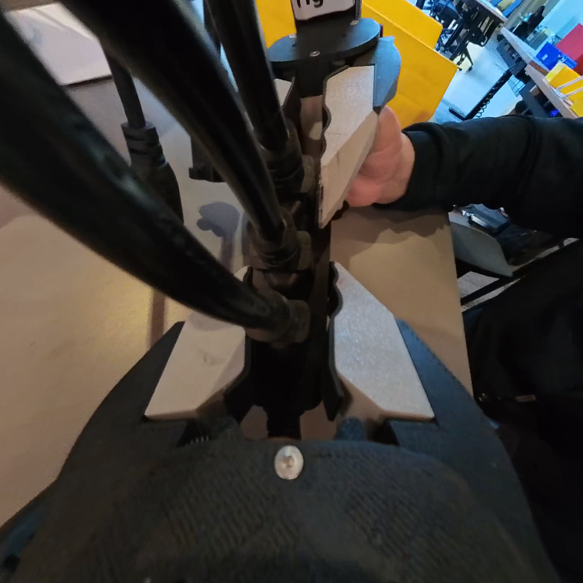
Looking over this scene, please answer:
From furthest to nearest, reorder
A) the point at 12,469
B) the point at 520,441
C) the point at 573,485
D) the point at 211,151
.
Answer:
1. the point at 520,441
2. the point at 573,485
3. the point at 12,469
4. the point at 211,151

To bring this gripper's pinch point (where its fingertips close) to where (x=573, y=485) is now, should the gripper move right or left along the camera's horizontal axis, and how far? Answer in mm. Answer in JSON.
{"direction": "right", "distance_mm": 249}

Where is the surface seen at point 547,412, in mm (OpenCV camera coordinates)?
(252, 119, 241)

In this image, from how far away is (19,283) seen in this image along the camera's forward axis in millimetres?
135

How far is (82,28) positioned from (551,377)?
1.920 ft

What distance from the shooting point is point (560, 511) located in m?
0.22

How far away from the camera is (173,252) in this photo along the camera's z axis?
38mm

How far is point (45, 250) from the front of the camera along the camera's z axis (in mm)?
146

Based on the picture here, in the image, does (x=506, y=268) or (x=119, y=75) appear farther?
(x=506, y=268)

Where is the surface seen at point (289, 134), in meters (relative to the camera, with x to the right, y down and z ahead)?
(-0.001, -0.053, 0.082)

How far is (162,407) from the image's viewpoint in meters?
0.06

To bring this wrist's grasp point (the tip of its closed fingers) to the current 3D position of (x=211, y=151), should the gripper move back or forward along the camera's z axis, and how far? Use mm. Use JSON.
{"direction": "back", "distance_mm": 105}

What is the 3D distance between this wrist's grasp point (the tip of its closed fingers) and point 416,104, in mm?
358

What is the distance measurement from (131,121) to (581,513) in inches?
17.18

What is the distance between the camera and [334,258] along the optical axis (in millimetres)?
228

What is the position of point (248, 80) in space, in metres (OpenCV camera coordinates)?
(-0.011, -0.055, 0.064)

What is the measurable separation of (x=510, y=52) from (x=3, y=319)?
4.02m

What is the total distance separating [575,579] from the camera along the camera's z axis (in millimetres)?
211

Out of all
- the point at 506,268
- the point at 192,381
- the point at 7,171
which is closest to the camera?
the point at 7,171

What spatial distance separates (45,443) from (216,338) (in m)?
0.10

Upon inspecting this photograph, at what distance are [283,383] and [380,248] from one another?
19.8 cm

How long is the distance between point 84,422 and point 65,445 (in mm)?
10

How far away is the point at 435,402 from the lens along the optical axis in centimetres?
6.5

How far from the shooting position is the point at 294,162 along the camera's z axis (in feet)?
0.29

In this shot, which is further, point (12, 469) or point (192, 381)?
point (12, 469)

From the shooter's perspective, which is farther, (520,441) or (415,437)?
(520,441)

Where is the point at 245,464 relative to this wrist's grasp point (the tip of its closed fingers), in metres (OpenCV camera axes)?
(-0.009, 0.049, -0.103)
